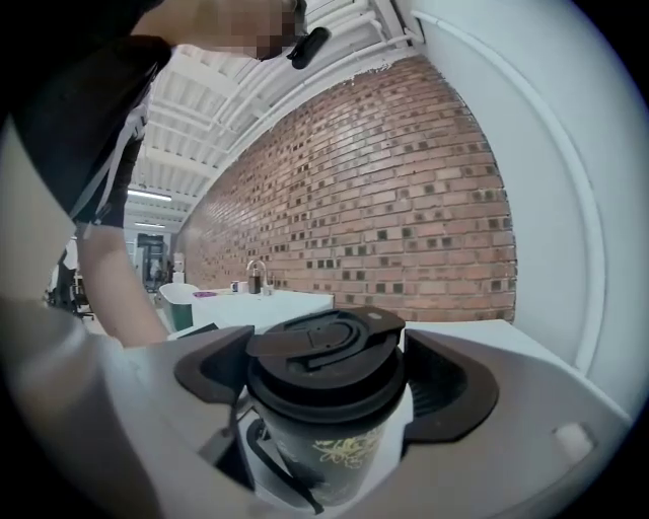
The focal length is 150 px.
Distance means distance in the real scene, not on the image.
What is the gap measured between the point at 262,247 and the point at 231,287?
434 mm

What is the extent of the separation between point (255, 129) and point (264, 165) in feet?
2.042

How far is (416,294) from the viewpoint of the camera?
0.585m

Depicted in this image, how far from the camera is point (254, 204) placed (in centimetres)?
128.2

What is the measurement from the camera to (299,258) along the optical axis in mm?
935

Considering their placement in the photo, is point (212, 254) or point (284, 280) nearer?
point (284, 280)

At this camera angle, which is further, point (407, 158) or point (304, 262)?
point (304, 262)

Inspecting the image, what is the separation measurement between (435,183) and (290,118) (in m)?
1.392

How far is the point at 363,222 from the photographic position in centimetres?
72.6

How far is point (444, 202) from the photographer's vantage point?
1.750ft

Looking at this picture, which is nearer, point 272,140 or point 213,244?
point 272,140

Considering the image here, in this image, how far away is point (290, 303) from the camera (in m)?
0.774

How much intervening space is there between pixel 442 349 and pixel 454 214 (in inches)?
26.61

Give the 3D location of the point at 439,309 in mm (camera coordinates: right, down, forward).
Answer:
(452, 223, 530)

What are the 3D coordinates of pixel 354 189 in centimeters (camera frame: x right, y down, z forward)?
(13.3, -34.6, 76.0)

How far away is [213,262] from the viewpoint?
5.919 ft

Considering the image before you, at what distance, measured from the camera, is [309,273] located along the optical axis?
88.6cm
